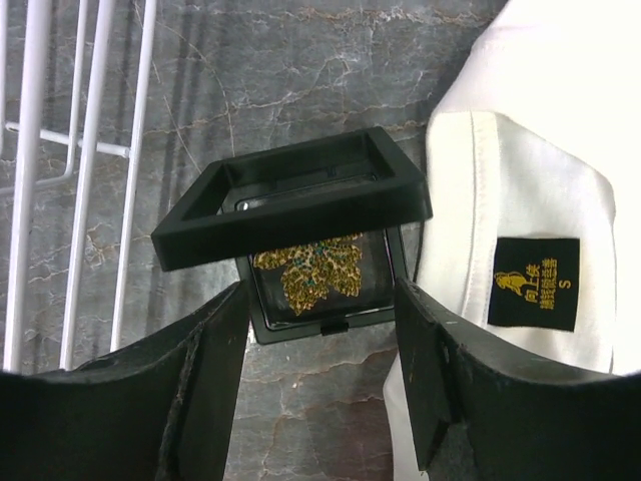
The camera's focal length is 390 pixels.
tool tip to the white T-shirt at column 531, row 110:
4.2 in
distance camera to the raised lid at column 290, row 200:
3.7 in
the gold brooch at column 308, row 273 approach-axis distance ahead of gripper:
0.4 in
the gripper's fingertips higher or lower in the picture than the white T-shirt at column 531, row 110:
lower
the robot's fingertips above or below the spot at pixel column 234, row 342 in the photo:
above
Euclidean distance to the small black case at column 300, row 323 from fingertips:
1.0 in
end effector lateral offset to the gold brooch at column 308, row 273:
left 0.2 in
